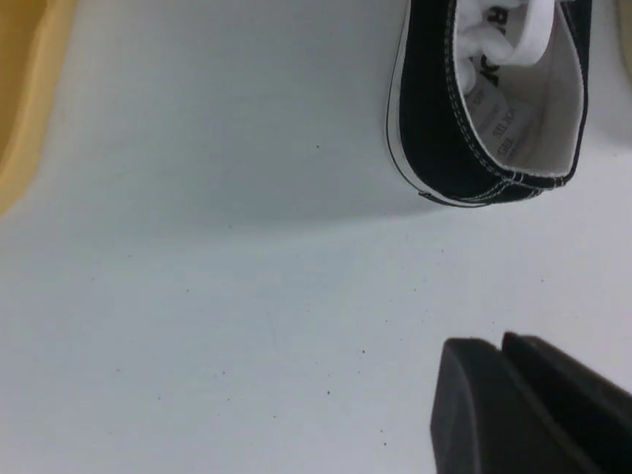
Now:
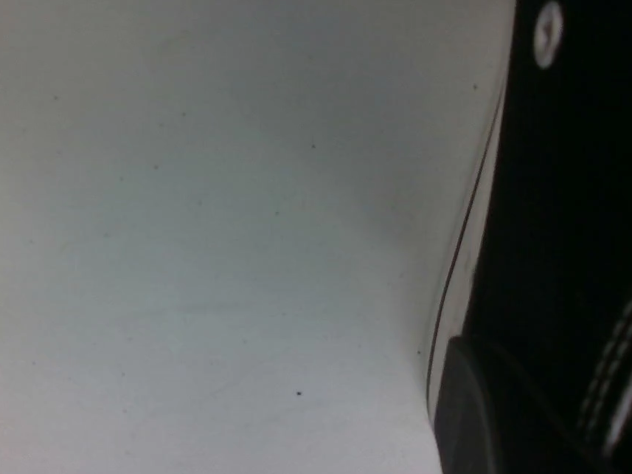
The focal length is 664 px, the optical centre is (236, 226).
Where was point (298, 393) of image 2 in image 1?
[312, 146]
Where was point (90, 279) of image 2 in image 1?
[208, 83]
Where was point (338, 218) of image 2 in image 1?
[333, 53]
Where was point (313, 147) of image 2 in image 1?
[320, 17]
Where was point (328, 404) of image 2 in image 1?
[329, 158]
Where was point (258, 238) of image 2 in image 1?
[294, 63]
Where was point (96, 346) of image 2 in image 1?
[208, 122]
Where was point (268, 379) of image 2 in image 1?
[297, 143]
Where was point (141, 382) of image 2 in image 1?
[230, 144]
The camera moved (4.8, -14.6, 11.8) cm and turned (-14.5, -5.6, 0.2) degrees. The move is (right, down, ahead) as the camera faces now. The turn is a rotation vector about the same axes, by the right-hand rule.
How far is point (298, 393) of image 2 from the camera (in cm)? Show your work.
In image 1: (312, 146)
Lens distortion: small
With the camera's turn undone = (312, 146) rotated by (14.5, 5.6, -0.2) degrees = (386, -37)
Parallax in y = -37 − 393 = -430 px
Pixels from centre = -37 − 226 = -263 px
Depth = (focal length × move down − pixels from centre × move ahead) / parallax = (664 × (-14.6) − (-263) × 11.8) / (-430) = (-9694.4 − (-3103.4)) / (-430) = -6591 / (-430) = 15.3 cm
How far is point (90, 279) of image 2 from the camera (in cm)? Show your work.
In image 1: (208, 83)
Lens distortion: small
With the camera's turn undone = (208, 83) rotated by (14.5, 5.6, -0.2) degrees = (273, -108)
Parallax in y = -108 − 279 = -387 px
Pixels from centre = -108 − 226 = -334 px
Depth = (focal length × move down − pixels from centre × move ahead) / parallax = (664 × (-14.6) − (-334) × 11.8) / (-387) = (-9694.4 − (-3941.2)) / (-387) = -5753.2 / (-387) = 14.9 cm
